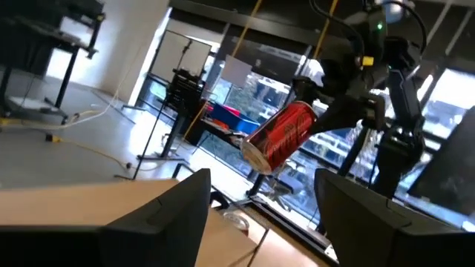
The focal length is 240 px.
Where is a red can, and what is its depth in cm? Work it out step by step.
Position in the image: (276, 140)
Opposite edges: (249, 163), (312, 109)
Size in pixels = √((312 − 249)² + (163 − 109)²) = 83 px
True size ≈ 12.9 cm
Depth = focal length × true size ÷ size in pixels = 240 × 12.9 ÷ 83 = 37.3 cm
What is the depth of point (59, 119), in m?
2.94
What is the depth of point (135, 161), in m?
2.79
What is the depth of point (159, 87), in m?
4.68
